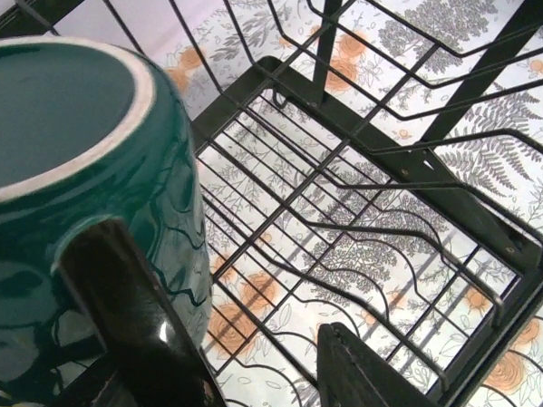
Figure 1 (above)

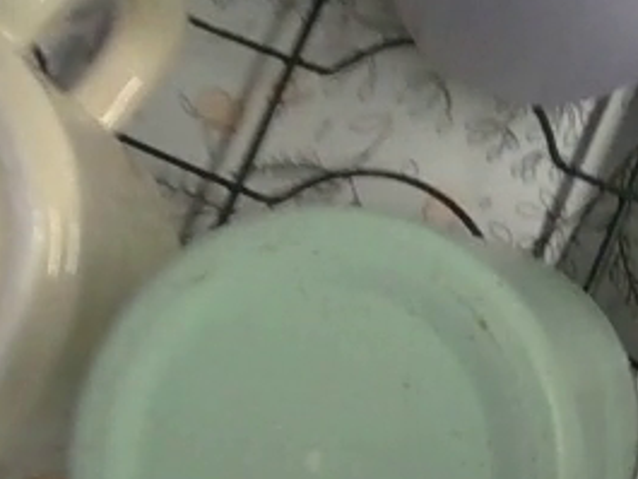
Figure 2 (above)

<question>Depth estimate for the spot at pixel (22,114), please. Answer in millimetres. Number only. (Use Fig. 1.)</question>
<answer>84</answer>
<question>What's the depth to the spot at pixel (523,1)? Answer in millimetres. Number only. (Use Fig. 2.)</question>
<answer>195</answer>
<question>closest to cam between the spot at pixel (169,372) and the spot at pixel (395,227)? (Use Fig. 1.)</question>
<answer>spot at pixel (169,372)</answer>
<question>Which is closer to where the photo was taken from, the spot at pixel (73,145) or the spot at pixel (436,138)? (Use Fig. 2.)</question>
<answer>spot at pixel (73,145)</answer>
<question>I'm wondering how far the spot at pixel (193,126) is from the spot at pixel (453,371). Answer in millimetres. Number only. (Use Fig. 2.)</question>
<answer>187</answer>
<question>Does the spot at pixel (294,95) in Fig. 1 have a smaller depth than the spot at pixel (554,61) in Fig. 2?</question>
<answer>no</answer>
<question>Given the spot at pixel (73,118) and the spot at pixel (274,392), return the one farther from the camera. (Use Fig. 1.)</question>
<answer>spot at pixel (274,392)</answer>
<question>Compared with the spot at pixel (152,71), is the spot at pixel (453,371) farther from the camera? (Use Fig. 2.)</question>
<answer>no</answer>
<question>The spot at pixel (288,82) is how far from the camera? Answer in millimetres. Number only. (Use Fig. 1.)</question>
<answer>366</answer>
